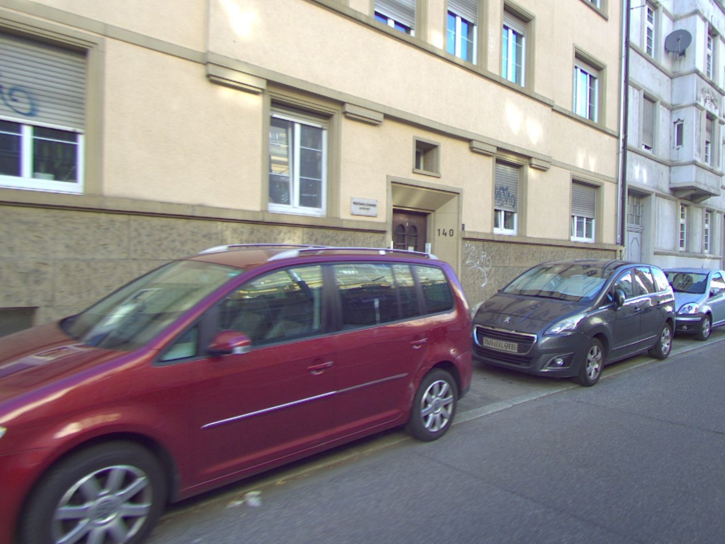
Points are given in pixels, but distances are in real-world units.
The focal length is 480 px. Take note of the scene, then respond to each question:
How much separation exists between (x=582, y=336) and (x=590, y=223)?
10097 mm

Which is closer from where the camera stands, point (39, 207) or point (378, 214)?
point (39, 207)

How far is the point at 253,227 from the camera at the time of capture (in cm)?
733

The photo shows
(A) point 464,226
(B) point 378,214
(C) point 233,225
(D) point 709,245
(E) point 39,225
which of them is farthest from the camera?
(D) point 709,245

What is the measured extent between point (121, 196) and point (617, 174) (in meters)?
14.1

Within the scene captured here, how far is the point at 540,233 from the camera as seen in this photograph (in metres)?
12.3

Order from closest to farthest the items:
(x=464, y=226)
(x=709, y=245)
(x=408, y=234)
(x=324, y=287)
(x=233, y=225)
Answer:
(x=324, y=287) < (x=233, y=225) < (x=464, y=226) < (x=408, y=234) < (x=709, y=245)

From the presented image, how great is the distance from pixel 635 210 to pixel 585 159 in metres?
5.14

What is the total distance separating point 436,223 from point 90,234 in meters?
6.56

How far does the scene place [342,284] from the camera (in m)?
3.63

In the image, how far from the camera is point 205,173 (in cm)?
691

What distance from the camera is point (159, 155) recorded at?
21.4ft

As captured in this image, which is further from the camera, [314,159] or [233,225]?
[314,159]

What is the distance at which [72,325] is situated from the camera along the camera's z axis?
3.44 metres

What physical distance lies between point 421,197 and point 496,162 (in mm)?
2710

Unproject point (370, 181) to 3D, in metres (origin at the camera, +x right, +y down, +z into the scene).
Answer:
(0.16, -1.57, 8.77)

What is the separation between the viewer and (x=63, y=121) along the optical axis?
235 inches

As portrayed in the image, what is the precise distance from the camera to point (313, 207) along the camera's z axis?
8.28m

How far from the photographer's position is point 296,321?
3781 millimetres

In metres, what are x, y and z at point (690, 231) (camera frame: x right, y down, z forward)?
(13.74, -1.63, 19.64)

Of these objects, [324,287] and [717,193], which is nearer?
[324,287]

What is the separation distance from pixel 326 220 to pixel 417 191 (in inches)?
95.3

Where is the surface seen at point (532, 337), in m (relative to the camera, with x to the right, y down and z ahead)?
(2.20, 0.81, 6.18)
